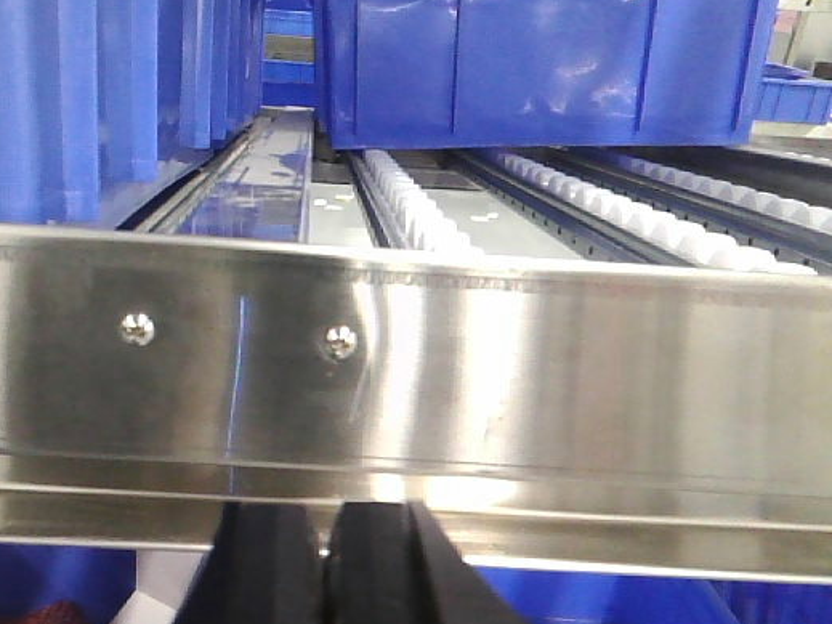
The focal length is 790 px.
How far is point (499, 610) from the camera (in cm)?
8.3
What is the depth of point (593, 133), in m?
0.83
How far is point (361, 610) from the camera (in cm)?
8.8
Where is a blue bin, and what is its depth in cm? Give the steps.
Position in the image: (544, 53)
Edges: (319, 64), (765, 64)
Size in pixels = 765 − 319 = 446 px
Actual size ≈ 44.2 cm
Distance = focal length × actual size / size in pixels = 790 × 44.2 / 446 = 78.3 cm
